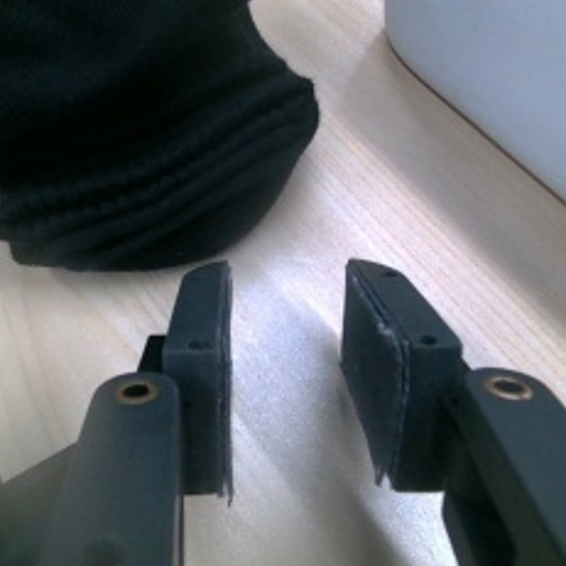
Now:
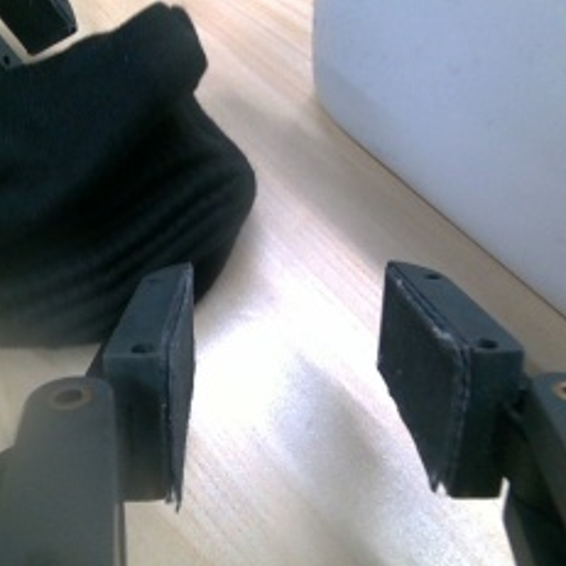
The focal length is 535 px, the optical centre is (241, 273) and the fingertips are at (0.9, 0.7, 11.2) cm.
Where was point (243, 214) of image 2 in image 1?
[303, 143]
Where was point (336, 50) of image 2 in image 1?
out of view
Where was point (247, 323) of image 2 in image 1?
[305, 271]
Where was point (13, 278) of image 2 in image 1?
[43, 178]
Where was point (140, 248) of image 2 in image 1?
[187, 165]
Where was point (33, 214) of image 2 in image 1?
[71, 97]
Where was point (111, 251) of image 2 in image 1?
[154, 164]
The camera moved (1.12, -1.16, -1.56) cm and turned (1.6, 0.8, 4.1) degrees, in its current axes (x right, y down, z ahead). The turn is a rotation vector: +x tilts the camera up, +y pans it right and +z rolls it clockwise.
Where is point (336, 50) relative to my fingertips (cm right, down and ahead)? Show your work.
Same point in image 1: out of view, so can't triangulate
Depth by eye ≈ 15.1 cm
Right of the camera = (x - centre x) · depth / focal length = (336 - 241) · 15.1 / 535 = 2.7 cm
Down from the camera = (y - centre y) · depth / focal length = (50 - 273) · 15.1 / 535 = -6.3 cm
From the fingertips = (right, down, depth) - fingertips = (2.7, -6.3, 15.1) - (0.9, 0.7, 11.2) = (1.8, -7.0, 3.9) cm
Between the fingers? no
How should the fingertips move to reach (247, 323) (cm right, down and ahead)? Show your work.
Same point in image 1: (305, 271)
Lens distortion: small
Corrected for the turn = (305, 271) rotated by (-1.6, -0.8, -4.1) degrees = (298, 282)
Parallax in x = 298 - 247 = 51 px
Pixels from centre = 298 - 241 = 57 px
Depth = (focal length · move right - pixels from centre · move ahead) / parallax = (535 · 1.12 - 57 · (-1.56)) / 51 = (599.2 - (-88.92)) / 51 = 688.12 / 51 = 13.5 cm
Right of the camera = (x - centre x) · depth / focal length = (247 - 241) · 13.5 / 535 = 0.2 cm
Down from the camera = (y - centre y) · depth / focal length = (323 - 273) · 13.5 / 535 = 1.3 cm
From the fingertips = (right, down, depth) - fingertips = (0.2, 1.3, 13.5) - (0.9, 0.7, 11.2) = (-0.7, 0.6, 2.3) cm
Between the fingers? no
